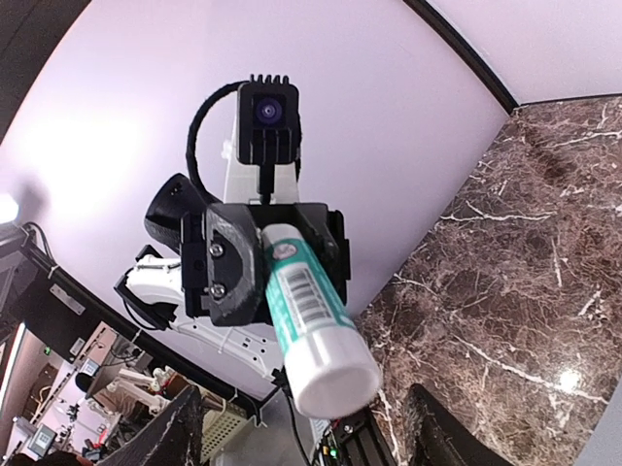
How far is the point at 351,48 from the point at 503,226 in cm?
47.4

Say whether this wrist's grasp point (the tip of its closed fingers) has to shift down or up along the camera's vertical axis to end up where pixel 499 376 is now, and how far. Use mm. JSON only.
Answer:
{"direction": "down", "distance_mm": 125}

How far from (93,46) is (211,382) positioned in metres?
0.826

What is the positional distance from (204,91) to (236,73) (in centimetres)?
7.5

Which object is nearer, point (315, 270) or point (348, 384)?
point (348, 384)

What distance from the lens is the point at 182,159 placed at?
25.05 inches

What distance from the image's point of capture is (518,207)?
1.596ft

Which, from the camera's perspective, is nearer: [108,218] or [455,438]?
[455,438]

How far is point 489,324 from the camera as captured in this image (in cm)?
40.3

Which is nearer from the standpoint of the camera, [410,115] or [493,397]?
[493,397]

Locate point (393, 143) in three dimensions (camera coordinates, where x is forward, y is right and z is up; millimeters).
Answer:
(686, 197, 196)

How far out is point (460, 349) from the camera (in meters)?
0.421

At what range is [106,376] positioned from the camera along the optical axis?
2.832ft

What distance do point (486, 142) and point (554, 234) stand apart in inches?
16.35

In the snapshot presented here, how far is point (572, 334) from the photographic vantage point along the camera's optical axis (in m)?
0.281

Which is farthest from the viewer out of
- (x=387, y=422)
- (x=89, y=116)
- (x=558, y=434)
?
(x=89, y=116)

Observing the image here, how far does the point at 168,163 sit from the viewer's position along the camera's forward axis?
0.634 meters

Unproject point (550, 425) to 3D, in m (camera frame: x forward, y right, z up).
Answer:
(0.238, 0.258, -0.199)

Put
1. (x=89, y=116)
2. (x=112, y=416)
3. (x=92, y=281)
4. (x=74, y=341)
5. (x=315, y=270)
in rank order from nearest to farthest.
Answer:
(x=315, y=270)
(x=89, y=116)
(x=92, y=281)
(x=74, y=341)
(x=112, y=416)

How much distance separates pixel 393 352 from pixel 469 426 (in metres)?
0.222

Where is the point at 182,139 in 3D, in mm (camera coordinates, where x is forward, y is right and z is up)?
(628, -243, 191)

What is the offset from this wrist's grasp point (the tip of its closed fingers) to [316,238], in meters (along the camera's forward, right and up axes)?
(0.038, 0.005, 0.050)

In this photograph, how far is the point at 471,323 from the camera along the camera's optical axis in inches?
17.10

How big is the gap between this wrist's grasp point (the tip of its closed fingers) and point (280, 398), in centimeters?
72.0

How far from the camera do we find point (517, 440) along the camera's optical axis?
0.851 ft

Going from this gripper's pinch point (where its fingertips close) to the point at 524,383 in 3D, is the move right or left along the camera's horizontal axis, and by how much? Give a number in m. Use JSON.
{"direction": "right", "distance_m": 0.258}

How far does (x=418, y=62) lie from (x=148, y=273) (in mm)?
694
